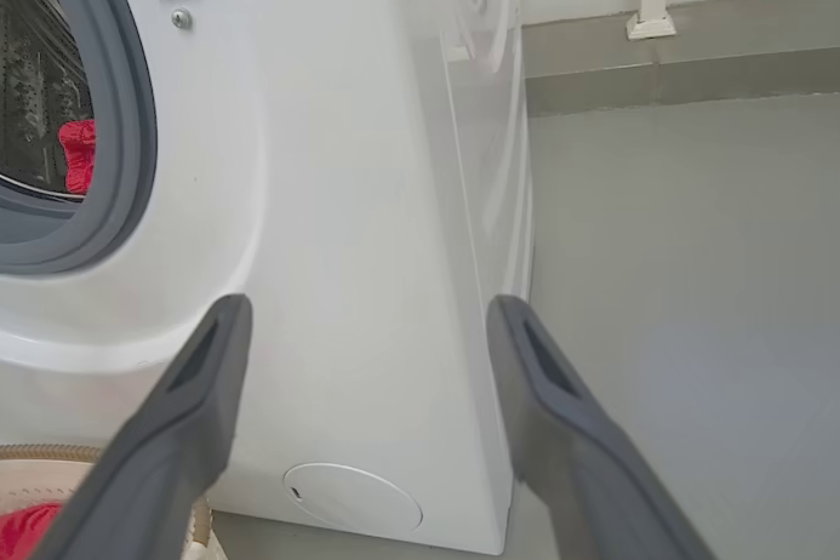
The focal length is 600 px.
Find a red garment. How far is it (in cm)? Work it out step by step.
Position in the image: (79, 136)
Endpoints: (76, 120), (76, 193)
Apparent size = 193 − 120 = 73 px
Actual size ≈ 5.4 cm
Distance = focal length × actual size ÷ apparent size = 600 × 5.4 ÷ 73 = 44.4 cm
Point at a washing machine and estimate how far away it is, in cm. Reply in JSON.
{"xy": [101, 79], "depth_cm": 27.8}
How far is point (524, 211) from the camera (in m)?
0.601
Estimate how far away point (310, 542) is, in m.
0.502
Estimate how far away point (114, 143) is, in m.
0.303
